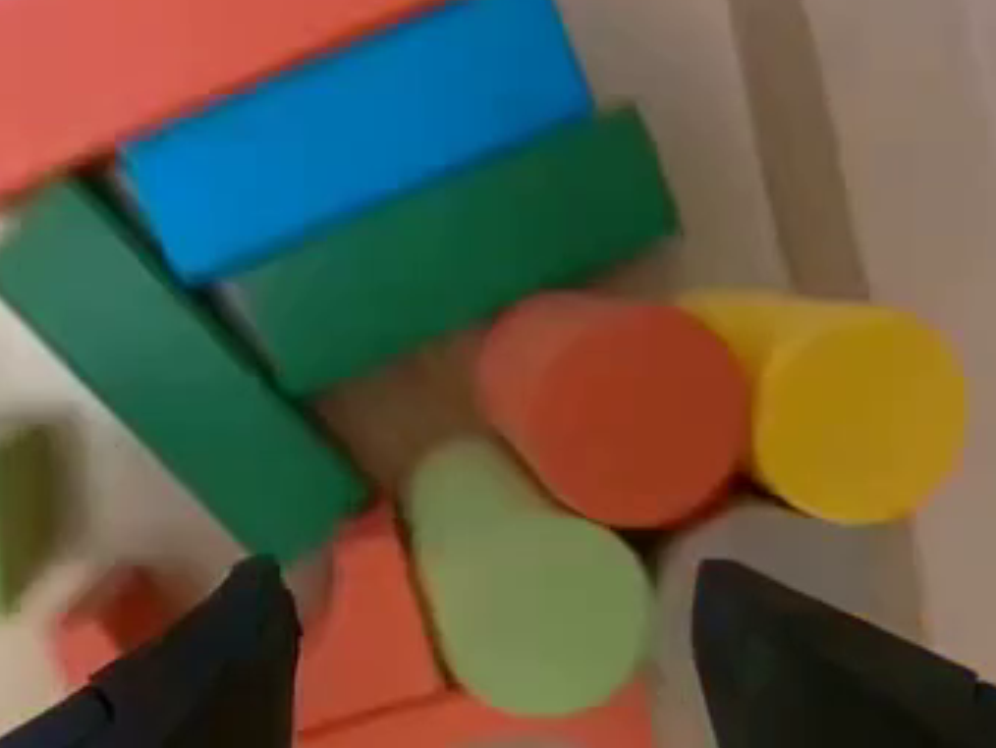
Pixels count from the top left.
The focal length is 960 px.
Of the green bar near (x=525, y=225) or the yellow cylinder near (x=858, y=387), which would a right-moving sweep hit last?
The yellow cylinder.
If this image were projected onto a thin translucent screen, which side of the yellow cylinder near (x=858, y=387) would the blue bar near (x=402, y=110) seem to be on, right or left, to someone standing behind the screen?
Right.
Scanning this photo from top to bottom, which of the yellow cylinder near (x=858, y=387) or the green bar near (x=525, y=225) do you reach last?
The yellow cylinder.
